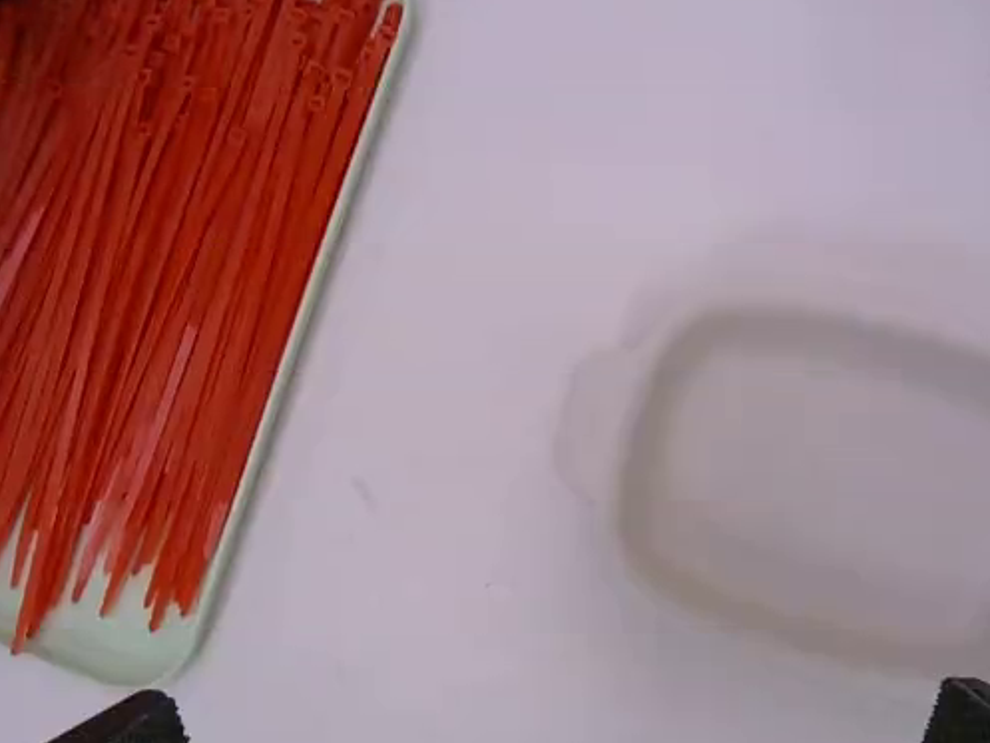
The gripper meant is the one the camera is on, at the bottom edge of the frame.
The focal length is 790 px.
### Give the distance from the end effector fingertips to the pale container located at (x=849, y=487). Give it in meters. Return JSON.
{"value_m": 0.277}

